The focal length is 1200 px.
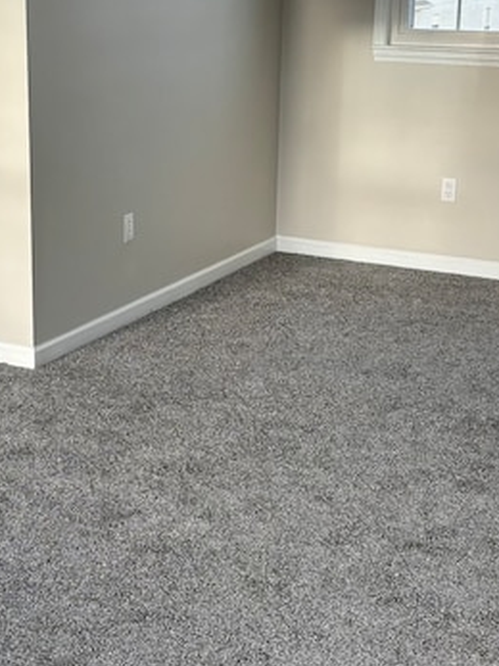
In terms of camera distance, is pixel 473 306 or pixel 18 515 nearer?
pixel 18 515

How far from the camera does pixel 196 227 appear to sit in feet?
17.2

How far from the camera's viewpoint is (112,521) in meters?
3.21

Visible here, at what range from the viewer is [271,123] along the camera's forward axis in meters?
5.81

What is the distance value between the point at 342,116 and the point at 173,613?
11.4 feet

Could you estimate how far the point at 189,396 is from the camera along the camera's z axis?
13.3 feet

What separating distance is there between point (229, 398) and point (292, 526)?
36.2 inches

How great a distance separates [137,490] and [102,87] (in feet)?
5.57

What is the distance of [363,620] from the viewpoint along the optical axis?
2803mm

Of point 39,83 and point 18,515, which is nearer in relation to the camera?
point 18,515

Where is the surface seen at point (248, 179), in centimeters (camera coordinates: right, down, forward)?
(-1, -73, 565)

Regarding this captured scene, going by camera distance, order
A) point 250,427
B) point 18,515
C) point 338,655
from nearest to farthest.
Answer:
point 338,655
point 18,515
point 250,427

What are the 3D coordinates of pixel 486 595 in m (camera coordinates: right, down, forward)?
(0.56, 0.62, 2.93)

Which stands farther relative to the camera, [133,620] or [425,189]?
[425,189]

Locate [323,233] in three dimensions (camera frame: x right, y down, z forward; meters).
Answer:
(0.36, -0.50, 5.97)

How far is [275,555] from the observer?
3065 mm

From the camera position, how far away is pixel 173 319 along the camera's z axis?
489cm

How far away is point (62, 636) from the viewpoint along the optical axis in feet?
8.79

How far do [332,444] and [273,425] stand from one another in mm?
225

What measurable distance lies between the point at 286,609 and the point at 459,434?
1.22 metres

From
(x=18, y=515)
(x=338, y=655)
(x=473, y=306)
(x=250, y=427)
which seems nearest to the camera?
(x=338, y=655)

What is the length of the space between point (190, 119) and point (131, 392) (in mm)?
1469

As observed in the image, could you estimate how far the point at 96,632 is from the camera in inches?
106
